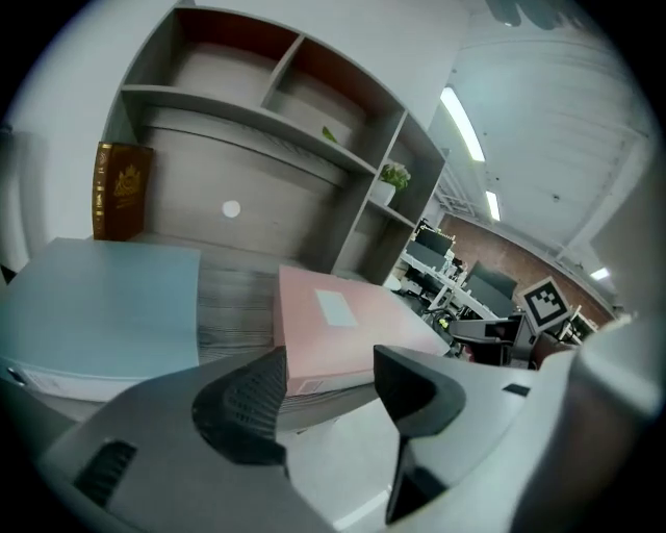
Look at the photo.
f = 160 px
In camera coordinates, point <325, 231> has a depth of 0.52 metres.
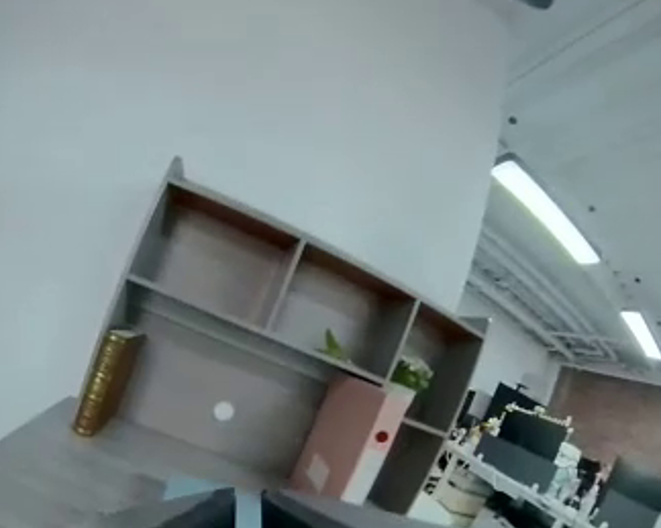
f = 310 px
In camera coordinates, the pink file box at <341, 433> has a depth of 0.59 metres.
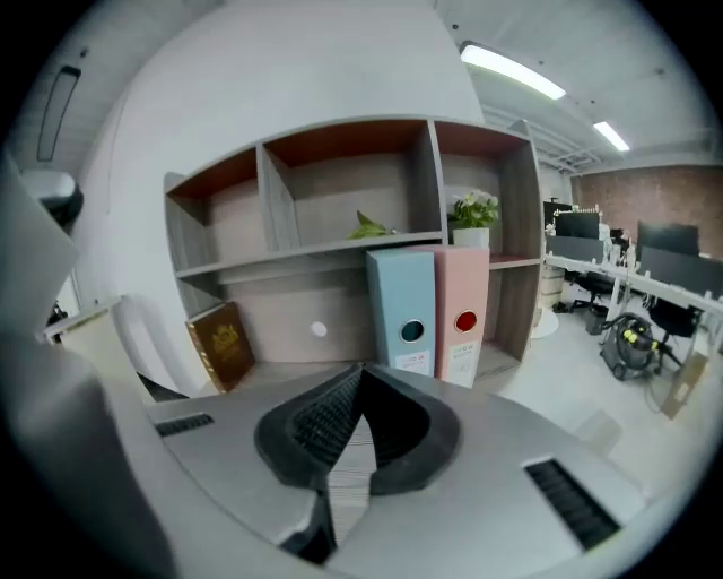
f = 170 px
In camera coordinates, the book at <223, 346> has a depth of 0.37 metres.
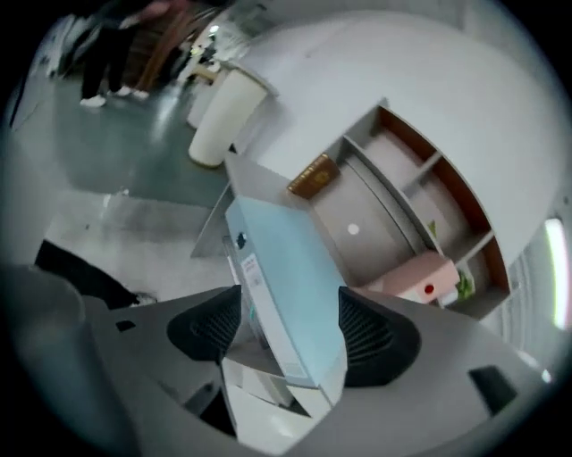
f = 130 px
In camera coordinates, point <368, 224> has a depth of 0.53 metres.
